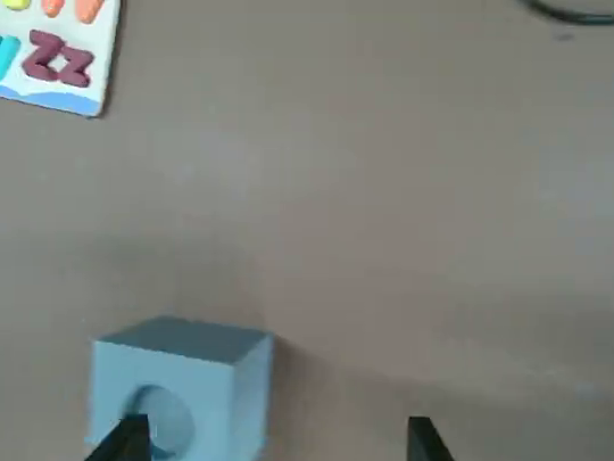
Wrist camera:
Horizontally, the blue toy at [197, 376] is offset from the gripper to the left.
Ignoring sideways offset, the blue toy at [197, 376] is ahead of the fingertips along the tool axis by 4 inches.
